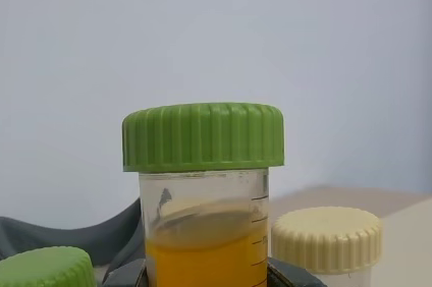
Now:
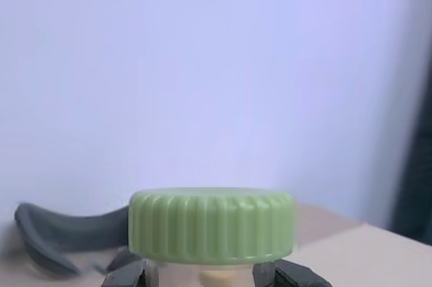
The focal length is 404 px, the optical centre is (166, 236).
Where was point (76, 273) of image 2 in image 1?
out of view
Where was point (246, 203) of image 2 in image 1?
moved
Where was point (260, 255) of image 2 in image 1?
moved
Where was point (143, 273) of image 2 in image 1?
on the gripper
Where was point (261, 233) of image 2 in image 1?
moved
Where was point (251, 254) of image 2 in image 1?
moved
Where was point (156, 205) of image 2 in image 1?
moved
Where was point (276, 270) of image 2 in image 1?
on the gripper
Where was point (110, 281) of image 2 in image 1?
on the gripper
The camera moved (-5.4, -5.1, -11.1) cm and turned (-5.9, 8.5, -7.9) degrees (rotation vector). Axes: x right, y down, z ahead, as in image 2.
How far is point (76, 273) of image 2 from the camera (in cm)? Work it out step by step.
Match in image 1: out of view, so can't triangulate
Depth by eye ≈ 49.9 cm
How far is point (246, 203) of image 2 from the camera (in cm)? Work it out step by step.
Match in image 1: it moved, so can't triangulate
Depth by eye ≈ 7.1 cm
